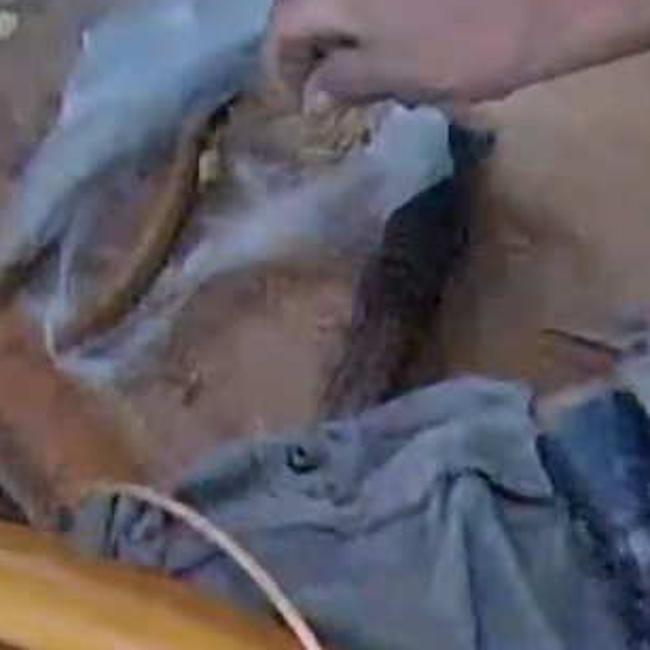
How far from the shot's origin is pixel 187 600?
0.30 meters

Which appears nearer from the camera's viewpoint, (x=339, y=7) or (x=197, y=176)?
(x=339, y=7)

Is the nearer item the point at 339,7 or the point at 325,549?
the point at 325,549

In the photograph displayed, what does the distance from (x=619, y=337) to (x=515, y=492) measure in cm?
15.7

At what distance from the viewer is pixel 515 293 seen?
0.49 m

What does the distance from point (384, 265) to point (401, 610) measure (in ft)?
0.65

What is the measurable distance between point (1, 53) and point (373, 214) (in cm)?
17.1

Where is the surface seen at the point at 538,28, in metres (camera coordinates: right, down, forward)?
(0.066, -0.091, 0.379)

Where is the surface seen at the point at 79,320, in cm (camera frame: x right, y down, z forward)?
(-9.1, -0.2, 45.6)

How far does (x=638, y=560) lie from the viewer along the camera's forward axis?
0.30m

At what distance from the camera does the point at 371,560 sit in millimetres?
326

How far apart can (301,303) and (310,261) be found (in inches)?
0.73

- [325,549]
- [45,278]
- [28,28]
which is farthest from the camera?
[28,28]

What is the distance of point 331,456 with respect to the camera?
1.291ft

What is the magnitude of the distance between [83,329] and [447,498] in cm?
17.9

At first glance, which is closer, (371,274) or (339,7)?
(339,7)

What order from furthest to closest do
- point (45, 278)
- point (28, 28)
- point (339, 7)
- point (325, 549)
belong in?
point (28, 28) > point (45, 278) > point (339, 7) > point (325, 549)

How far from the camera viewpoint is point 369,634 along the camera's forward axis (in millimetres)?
302

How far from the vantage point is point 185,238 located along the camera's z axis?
0.47 meters

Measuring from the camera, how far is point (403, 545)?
0.33m

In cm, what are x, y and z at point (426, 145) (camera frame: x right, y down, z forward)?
(4.0, -7.2, 49.4)

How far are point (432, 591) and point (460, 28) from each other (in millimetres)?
174

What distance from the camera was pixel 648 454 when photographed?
30.9 centimetres
